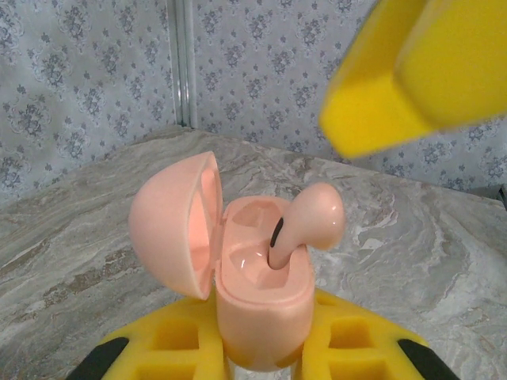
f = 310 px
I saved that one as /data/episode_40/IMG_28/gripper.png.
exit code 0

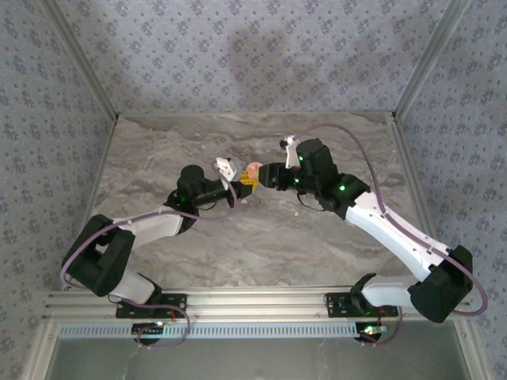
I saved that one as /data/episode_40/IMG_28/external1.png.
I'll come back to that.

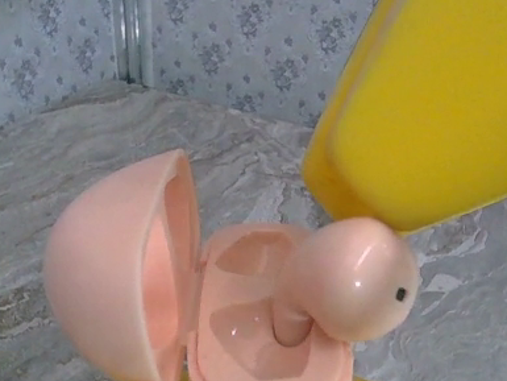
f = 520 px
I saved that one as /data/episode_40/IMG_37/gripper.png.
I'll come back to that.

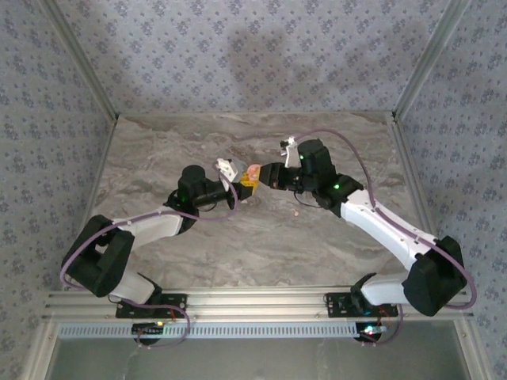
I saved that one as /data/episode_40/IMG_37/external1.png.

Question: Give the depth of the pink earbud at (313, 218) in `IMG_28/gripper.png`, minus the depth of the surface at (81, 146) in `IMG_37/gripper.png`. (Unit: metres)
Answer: -0.515

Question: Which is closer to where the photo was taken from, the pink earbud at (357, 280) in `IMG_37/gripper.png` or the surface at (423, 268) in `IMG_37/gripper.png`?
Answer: pink earbud at (357, 280) in `IMG_37/gripper.png`

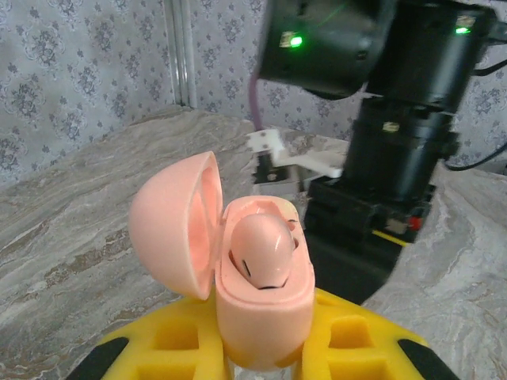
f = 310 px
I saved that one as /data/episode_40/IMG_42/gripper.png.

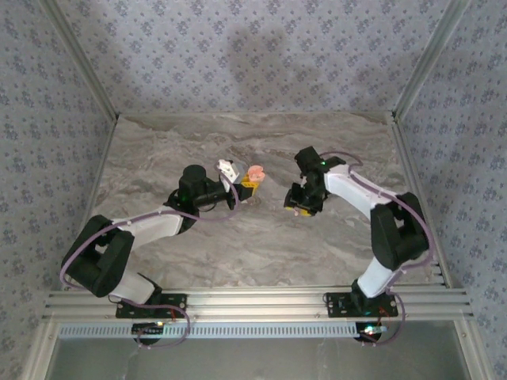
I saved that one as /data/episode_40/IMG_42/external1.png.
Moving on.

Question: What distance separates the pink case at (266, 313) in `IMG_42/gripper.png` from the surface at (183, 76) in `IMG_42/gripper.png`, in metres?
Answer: 0.798

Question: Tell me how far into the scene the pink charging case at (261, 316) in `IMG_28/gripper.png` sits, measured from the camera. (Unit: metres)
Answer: 0.056

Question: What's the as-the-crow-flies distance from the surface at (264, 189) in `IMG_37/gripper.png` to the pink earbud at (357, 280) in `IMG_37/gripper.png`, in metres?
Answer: 0.474

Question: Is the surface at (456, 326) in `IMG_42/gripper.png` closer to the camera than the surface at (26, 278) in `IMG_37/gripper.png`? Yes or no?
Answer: yes

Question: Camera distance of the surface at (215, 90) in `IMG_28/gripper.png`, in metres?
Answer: 0.768

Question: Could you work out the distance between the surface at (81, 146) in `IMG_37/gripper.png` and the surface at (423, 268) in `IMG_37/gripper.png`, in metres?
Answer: 0.382

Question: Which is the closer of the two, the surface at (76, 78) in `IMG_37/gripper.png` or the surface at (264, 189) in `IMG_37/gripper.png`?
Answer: surface at (264, 189) in `IMG_37/gripper.png`

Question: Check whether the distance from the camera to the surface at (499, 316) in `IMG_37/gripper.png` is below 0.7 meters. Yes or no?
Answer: yes

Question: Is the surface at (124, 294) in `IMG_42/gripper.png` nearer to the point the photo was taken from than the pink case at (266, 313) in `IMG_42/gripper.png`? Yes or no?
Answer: no

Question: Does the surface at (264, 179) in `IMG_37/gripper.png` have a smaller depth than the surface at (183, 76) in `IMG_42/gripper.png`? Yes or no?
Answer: yes

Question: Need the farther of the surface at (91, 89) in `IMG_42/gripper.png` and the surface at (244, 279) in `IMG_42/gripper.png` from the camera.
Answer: surface at (91, 89) in `IMG_42/gripper.png`

